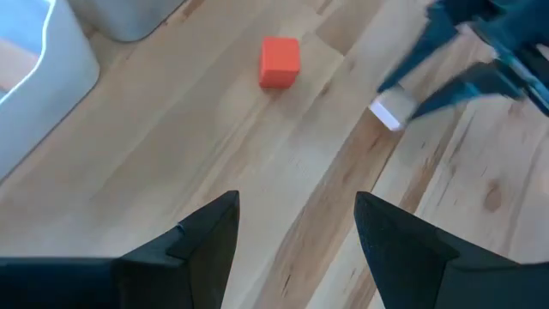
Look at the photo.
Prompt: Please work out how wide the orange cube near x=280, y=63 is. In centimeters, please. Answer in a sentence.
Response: The physical width of the orange cube near x=280, y=63 comes out to 3.1 centimeters.

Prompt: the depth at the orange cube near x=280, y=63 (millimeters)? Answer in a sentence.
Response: The orange cube near x=280, y=63 has a depth from the camera of 222 millimeters.

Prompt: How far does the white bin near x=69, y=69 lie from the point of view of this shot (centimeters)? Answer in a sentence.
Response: The white bin near x=69, y=69 lies at roughly 18.2 centimeters from the camera.

